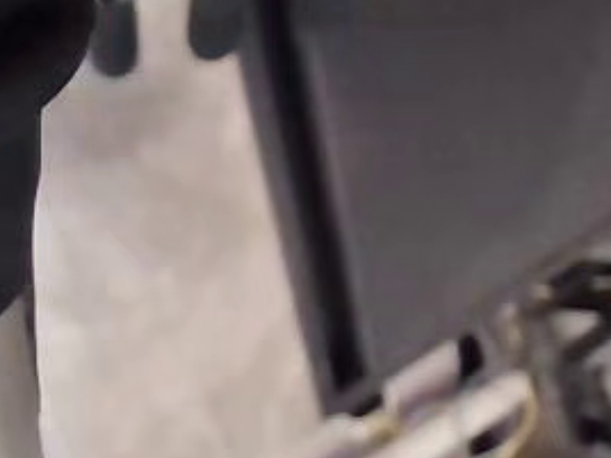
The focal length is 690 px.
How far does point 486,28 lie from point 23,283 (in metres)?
0.333

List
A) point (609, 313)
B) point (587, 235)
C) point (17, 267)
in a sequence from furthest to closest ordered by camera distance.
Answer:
point (609, 313) → point (587, 235) → point (17, 267)

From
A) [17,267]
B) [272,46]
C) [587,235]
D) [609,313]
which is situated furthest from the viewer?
[609,313]

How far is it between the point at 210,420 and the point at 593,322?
28.79 inches

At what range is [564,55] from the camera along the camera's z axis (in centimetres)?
40.7

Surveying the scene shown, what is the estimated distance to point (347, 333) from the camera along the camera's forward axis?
38.5cm

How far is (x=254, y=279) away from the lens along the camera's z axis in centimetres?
33.2

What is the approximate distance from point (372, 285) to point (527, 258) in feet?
0.406

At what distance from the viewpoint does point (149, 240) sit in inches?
11.41

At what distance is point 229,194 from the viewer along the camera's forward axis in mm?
306

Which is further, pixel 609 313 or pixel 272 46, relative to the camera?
pixel 609 313

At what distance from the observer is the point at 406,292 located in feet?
1.317

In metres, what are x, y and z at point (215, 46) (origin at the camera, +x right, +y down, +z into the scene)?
(-0.020, -0.042, 0.152)

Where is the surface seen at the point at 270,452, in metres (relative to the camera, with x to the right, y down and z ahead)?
(-0.021, 0.118, 0.384)

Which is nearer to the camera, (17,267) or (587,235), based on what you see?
(17,267)

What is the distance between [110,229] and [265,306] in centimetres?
9.7

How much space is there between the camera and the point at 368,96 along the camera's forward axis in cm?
33.2

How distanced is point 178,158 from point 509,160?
21.0 centimetres

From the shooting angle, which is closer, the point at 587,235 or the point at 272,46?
the point at 272,46

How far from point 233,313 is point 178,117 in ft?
0.343

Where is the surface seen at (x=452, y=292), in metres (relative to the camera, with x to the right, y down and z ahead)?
(0.082, 0.034, 0.426)

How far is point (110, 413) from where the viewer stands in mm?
313

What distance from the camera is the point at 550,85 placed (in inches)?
16.11
